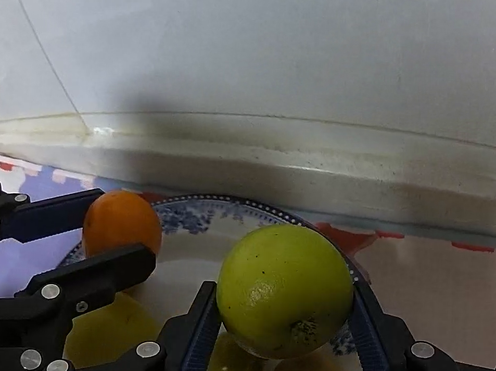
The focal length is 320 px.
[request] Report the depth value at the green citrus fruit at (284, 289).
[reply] Looks like 3.6 in.
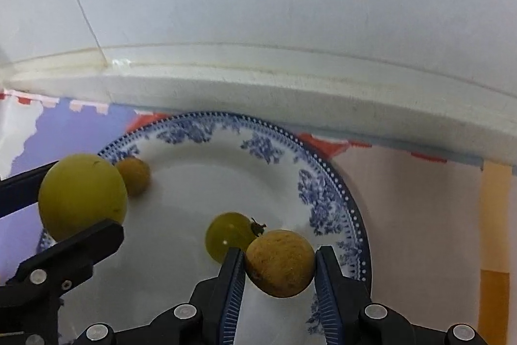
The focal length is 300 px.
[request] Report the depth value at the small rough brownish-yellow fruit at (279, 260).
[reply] Looks like 3.9 in.
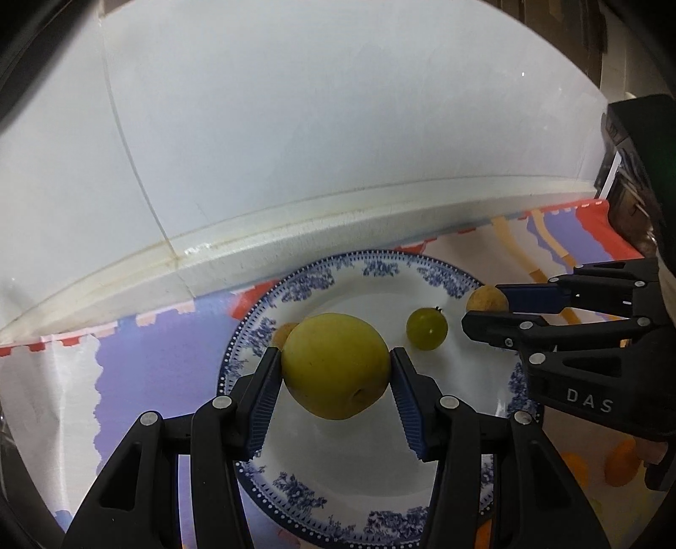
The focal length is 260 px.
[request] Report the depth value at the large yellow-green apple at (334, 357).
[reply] Looks like 4.0 in.
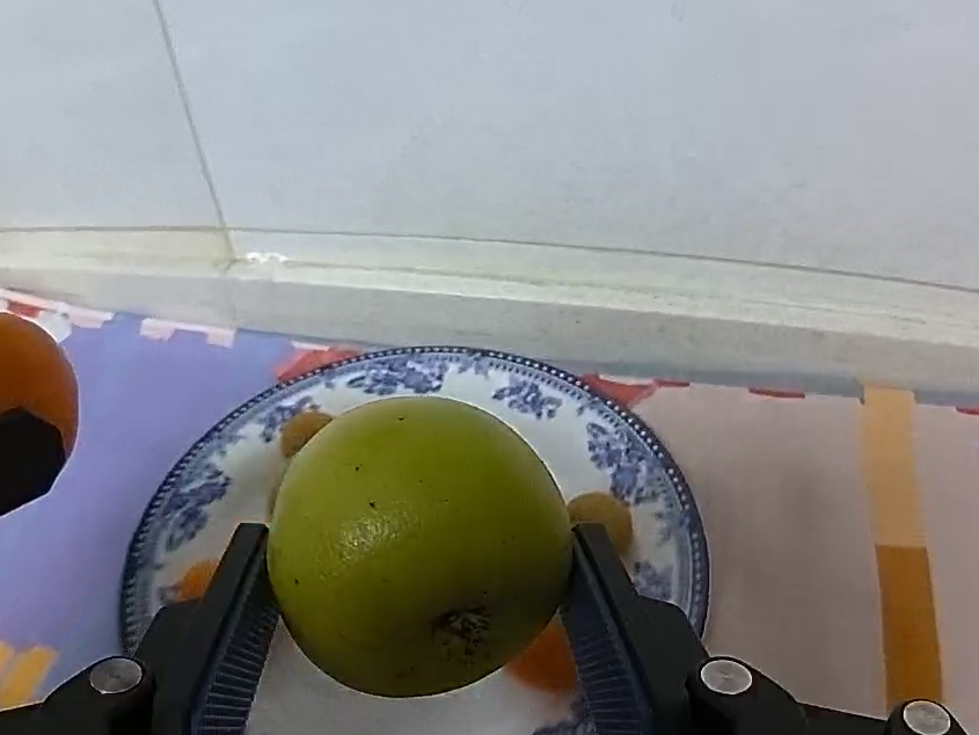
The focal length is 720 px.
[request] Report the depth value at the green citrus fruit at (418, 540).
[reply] Looks like 3.6 in.
